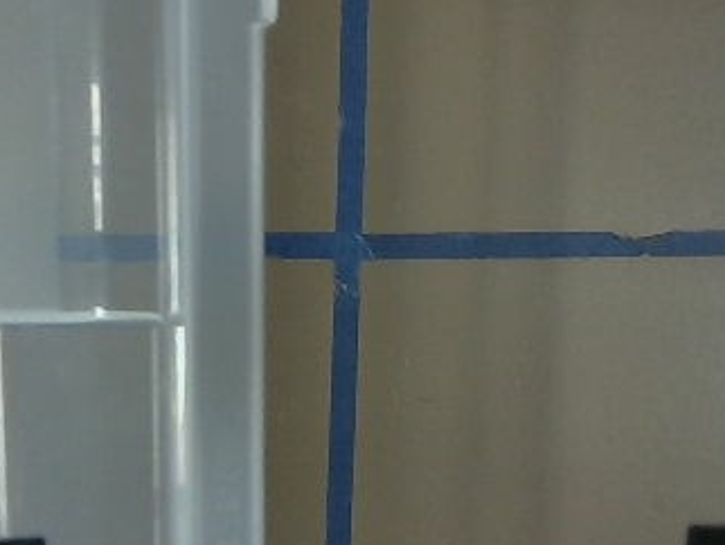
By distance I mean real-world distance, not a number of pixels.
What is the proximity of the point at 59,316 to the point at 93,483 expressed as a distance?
6.6 cm

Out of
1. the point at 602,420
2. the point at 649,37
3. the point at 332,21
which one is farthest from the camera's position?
the point at 602,420

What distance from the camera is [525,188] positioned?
39.4cm

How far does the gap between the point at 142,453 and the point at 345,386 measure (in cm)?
8.0

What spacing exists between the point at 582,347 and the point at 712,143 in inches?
3.66

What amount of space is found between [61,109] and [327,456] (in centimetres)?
16.5

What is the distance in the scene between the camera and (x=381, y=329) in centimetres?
39.8

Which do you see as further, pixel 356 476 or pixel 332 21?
pixel 356 476

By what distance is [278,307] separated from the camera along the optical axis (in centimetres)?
38.7

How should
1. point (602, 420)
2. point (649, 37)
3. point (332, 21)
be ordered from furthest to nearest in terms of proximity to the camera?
point (602, 420) > point (649, 37) > point (332, 21)

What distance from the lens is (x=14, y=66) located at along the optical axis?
13.65 inches

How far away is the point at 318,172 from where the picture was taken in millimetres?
377

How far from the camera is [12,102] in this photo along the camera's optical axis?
1.147ft

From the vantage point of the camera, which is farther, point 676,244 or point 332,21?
point 676,244

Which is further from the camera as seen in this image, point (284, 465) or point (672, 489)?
point (672, 489)

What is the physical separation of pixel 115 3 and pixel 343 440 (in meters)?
0.184

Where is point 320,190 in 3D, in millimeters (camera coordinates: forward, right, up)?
(379, -15, 30)

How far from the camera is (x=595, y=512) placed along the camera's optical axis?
1.427 ft

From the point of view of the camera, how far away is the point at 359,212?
38.4 cm

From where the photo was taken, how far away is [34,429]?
0.382 metres

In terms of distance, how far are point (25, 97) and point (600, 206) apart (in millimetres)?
216

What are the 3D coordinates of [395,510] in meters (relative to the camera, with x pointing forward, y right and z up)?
(0.418, 0.012, -0.092)

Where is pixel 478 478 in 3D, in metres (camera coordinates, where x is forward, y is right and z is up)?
(0.421, 0.045, -0.080)
